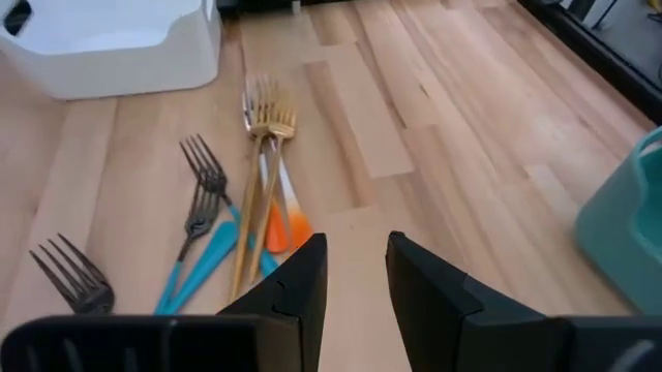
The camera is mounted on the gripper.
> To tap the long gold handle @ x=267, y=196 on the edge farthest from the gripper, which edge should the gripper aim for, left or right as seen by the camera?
left
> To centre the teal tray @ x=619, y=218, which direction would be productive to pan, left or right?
right
